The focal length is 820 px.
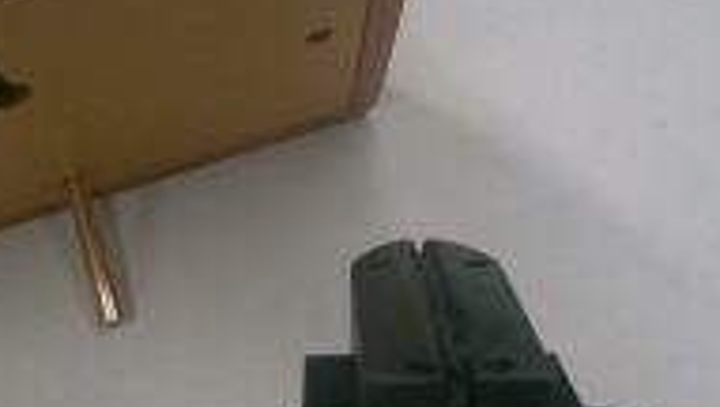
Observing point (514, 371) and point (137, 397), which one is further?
point (137, 397)

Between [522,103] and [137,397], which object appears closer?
[137,397]

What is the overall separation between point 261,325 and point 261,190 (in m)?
0.04

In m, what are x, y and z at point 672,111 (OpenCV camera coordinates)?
(0.091, -0.027, 0.242)

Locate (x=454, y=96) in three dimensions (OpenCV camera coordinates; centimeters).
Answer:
(2.8, -3.2, 25.0)

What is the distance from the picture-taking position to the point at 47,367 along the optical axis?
0.20m

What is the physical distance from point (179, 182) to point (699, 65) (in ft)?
0.52

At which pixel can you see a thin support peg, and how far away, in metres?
[99,250], 0.215 metres

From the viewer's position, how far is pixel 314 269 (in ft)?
0.71

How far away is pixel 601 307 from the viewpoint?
0.20 metres

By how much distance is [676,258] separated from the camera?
0.21 metres

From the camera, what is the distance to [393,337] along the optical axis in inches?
3.27

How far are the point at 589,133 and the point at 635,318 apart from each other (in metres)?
0.06

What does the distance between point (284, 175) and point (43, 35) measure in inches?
3.71

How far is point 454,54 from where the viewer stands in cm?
26.1

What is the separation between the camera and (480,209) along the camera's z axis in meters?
0.23

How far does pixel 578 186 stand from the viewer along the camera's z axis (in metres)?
0.23
